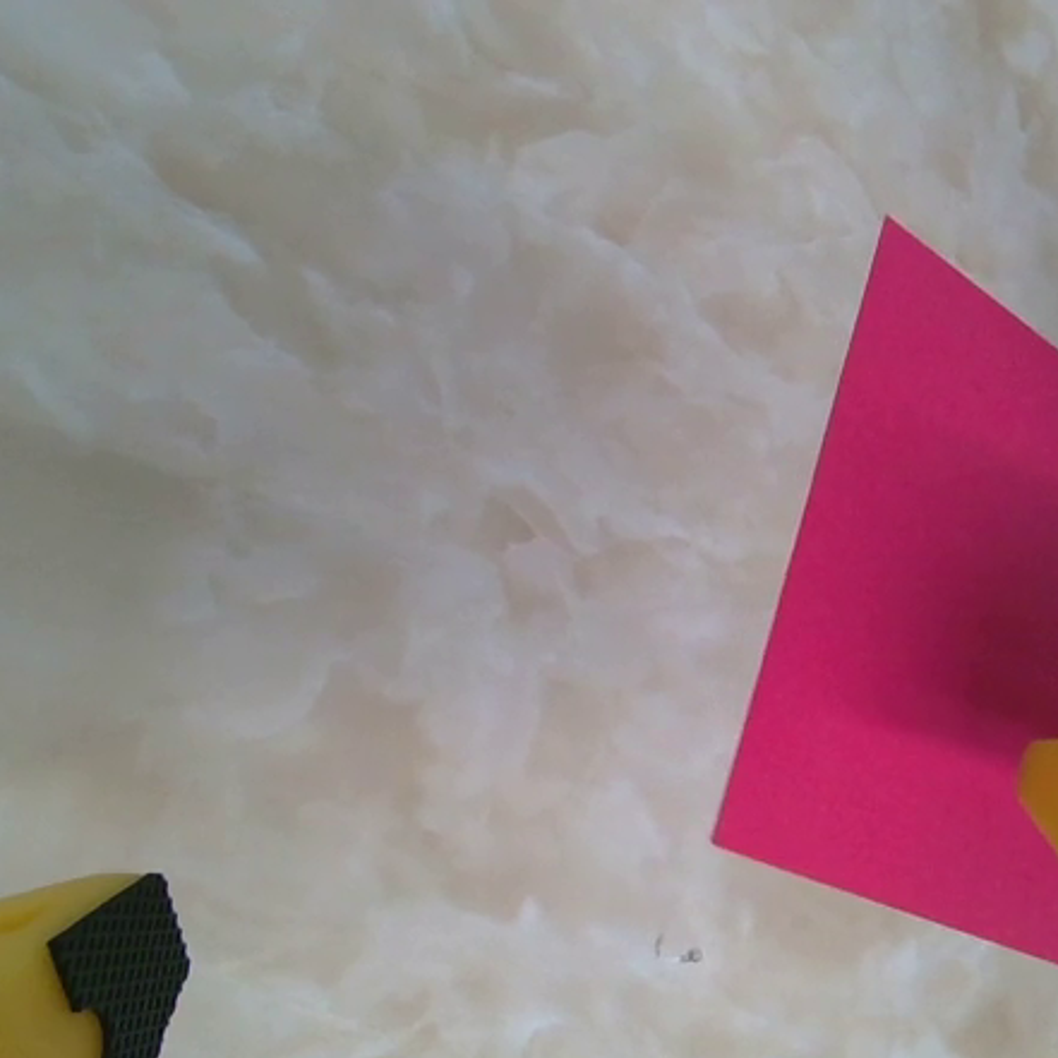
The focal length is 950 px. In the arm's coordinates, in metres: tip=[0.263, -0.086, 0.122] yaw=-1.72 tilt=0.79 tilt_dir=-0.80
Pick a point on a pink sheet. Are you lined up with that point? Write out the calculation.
Pink sheet: at (1008, 569)
Going straight down, the gripper lands at: (350, 822)
Gap right in the picture: about 0.197 m
Gap up in the picture: about 0.068 m
Picture right, in the arm's axes = (cos(yaw), sin(yaw)) = (cos(-1.72), sin(-1.72)) = (-0.149, -0.989)
Picture up, in the arm's axes = (-sin(yaw), cos(yaw)) = (0.989, -0.149)
Move = gap right * picture right + gap up * picture up = 0.197 * (-0.149, -0.989) + 0.068 * (0.989, -0.149) = (0.038, -0.205) m
New position = tip + move = (0.263, -0.086) + (0.038, -0.205) = (0.301, -0.291) m
Distance to move = sqrt(0.038^2 + (-0.205)^2) = 0.208 m
Lined up (within 0.02 m)? 0.208 >= 0.02, so no
